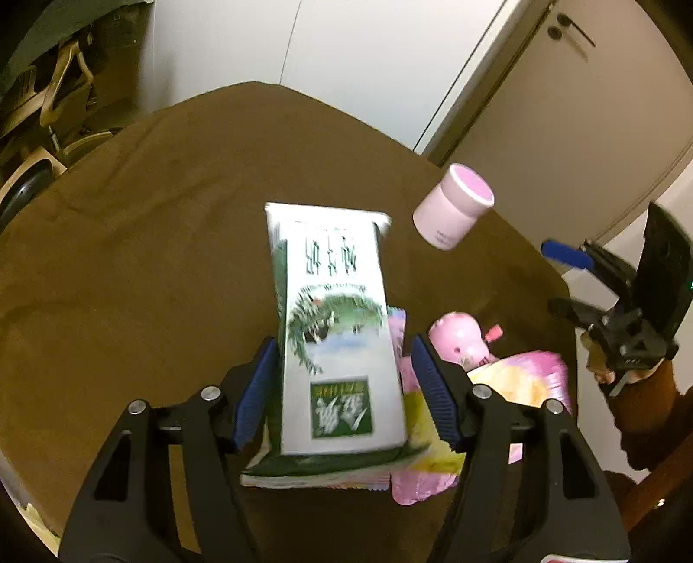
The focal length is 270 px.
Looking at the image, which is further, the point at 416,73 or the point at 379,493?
the point at 416,73

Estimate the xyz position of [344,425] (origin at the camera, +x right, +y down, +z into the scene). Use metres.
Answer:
(0.000, 0.060, 0.096)

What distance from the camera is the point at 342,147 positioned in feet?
0.88

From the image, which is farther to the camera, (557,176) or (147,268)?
(557,176)

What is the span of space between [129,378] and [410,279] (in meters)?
0.20

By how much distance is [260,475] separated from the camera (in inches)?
3.58

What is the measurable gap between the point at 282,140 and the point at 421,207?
15.4cm

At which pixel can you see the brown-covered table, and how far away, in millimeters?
[151,216], 146 millimeters

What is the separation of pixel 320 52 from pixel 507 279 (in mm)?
564

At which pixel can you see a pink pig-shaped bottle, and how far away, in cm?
[458,337], 15.4 cm

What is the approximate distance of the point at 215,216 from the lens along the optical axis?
0.543ft

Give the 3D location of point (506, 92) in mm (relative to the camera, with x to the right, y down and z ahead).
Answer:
(562, -637, 624)

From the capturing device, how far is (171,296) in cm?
12.8

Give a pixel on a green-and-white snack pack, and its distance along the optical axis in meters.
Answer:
[337, 329], 0.118 meters

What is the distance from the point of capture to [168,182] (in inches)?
6.50

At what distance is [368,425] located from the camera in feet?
0.32

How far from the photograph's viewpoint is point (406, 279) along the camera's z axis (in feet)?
0.65

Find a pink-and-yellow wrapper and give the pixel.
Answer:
(529, 376)

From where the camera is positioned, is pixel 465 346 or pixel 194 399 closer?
pixel 194 399

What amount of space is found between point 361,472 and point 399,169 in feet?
0.95

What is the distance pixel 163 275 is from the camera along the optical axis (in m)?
0.13
